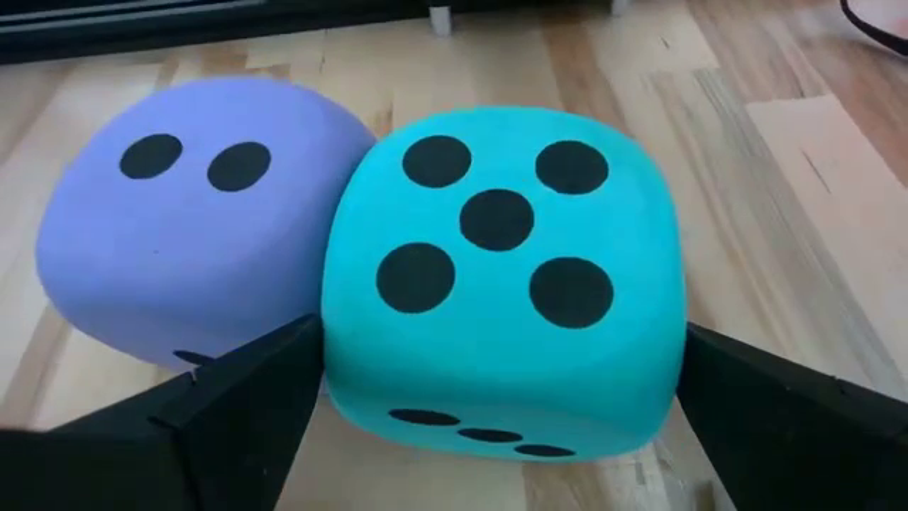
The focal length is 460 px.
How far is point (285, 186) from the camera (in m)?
0.12
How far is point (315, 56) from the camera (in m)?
0.28
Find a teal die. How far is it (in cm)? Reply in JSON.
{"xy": [497, 284], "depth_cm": 9.5}
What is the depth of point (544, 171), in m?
0.10
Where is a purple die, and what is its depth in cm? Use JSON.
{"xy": [170, 226], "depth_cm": 11.2}
